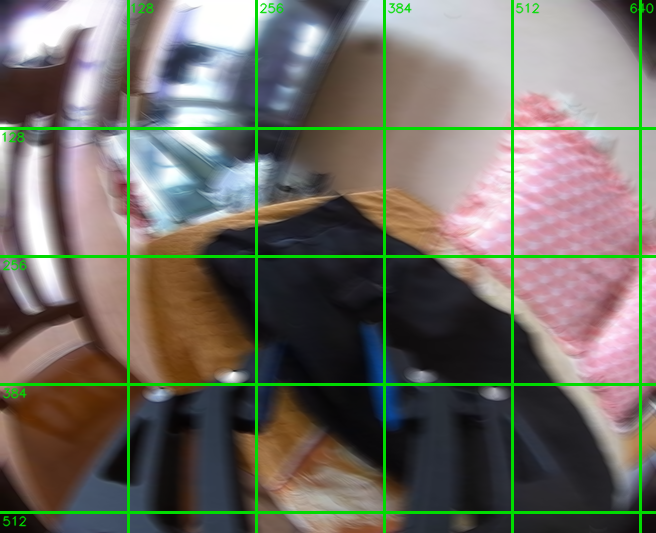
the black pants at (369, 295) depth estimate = 176mm
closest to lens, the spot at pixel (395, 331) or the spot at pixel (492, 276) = the spot at pixel (395, 331)
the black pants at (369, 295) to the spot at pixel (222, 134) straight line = 865mm
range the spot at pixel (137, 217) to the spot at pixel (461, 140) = 1275mm
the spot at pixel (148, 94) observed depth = 1086mm
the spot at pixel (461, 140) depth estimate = 527mm
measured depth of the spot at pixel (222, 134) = 754mm
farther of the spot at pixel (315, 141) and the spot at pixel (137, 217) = the spot at pixel (137, 217)
